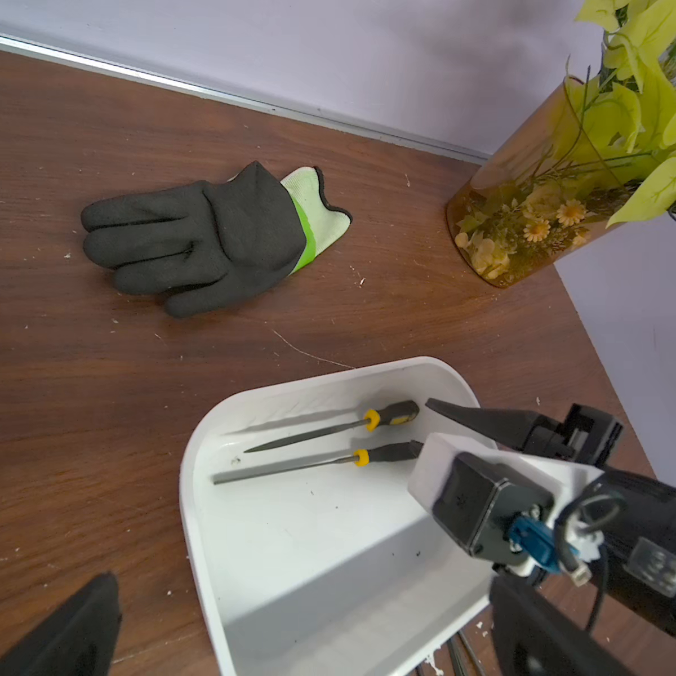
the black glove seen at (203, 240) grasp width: 0.104 m
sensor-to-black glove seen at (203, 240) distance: 0.294 m
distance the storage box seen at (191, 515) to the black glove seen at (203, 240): 0.195 m
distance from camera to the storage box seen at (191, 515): 0.180 m
